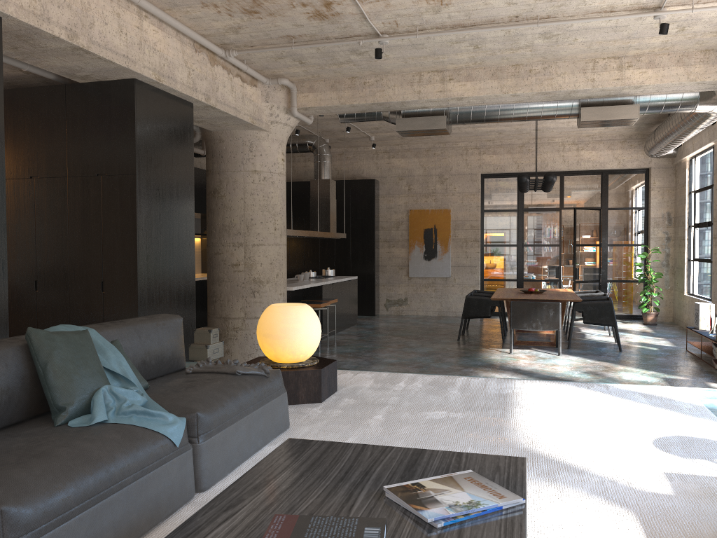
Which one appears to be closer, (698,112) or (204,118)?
(204,118)

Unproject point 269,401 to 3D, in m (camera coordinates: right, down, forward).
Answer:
(-0.48, 0.71, 3.36)

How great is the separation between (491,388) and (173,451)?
9.17ft

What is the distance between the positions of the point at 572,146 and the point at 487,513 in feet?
40.5

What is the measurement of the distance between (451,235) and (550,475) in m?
11.0

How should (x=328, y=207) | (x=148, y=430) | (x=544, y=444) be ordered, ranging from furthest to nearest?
(x=328, y=207) → (x=544, y=444) → (x=148, y=430)

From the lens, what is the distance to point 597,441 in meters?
3.36

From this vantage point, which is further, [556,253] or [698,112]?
[556,253]

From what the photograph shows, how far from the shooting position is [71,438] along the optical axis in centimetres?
220

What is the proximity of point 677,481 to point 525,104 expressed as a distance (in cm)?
608

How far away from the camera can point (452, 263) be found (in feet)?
44.8

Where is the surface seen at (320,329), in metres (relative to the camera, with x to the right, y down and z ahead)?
(-0.27, 0.43, 4.42)

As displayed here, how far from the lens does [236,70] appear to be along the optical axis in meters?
7.11

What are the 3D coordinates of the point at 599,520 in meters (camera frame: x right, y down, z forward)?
(0.93, 0.97, 2.39)

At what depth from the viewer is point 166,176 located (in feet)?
19.6

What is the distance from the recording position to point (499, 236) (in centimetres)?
1359

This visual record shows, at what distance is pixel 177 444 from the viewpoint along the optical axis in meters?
2.47

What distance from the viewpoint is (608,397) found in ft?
14.3

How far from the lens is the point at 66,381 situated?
2.44 m

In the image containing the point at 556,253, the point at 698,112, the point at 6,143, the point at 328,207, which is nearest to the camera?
the point at 6,143

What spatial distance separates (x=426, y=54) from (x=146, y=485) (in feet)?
19.1

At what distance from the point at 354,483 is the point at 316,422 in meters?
1.82

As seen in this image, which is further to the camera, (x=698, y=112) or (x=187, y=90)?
(x=698, y=112)
